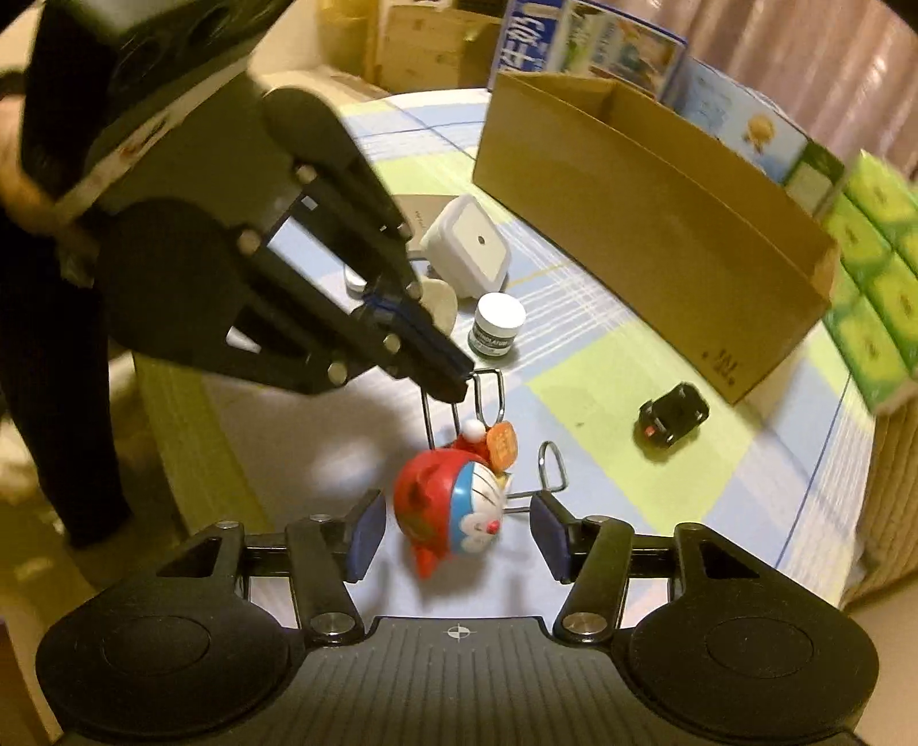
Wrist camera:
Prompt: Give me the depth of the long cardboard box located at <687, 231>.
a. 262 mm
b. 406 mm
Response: a

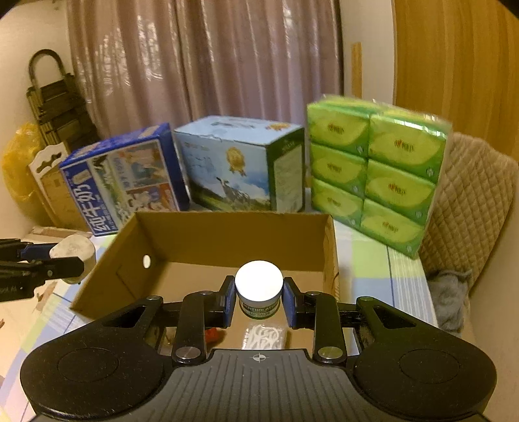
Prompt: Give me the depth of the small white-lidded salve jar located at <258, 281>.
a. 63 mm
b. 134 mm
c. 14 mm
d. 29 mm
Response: b

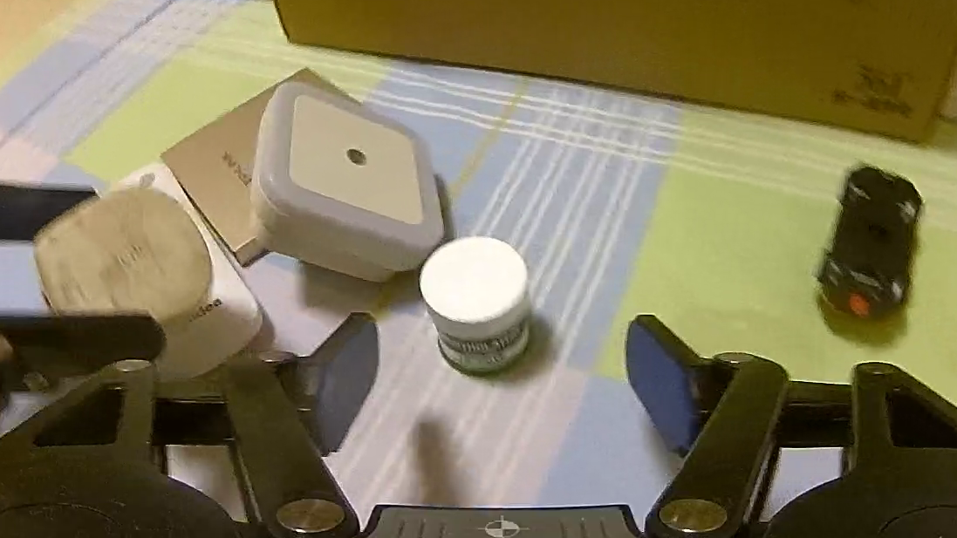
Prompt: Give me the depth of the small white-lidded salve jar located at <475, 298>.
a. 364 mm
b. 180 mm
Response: b

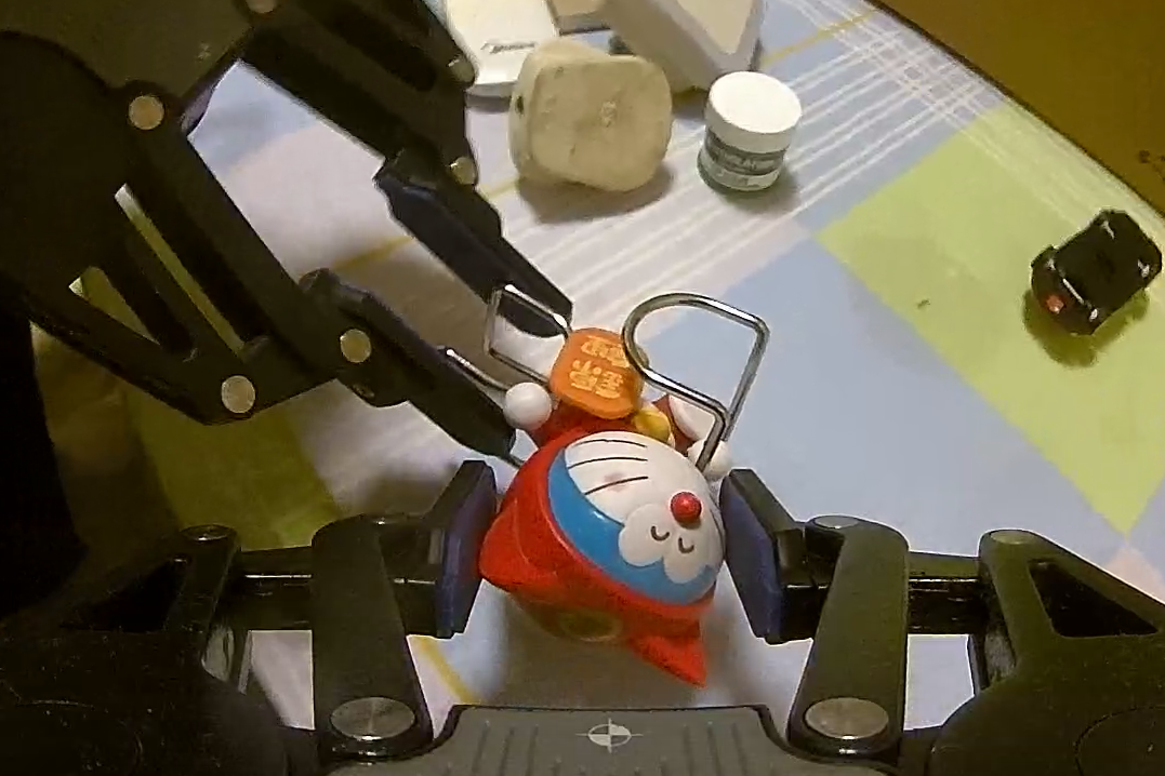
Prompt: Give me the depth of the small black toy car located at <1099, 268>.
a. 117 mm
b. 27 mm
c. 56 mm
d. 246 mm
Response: d

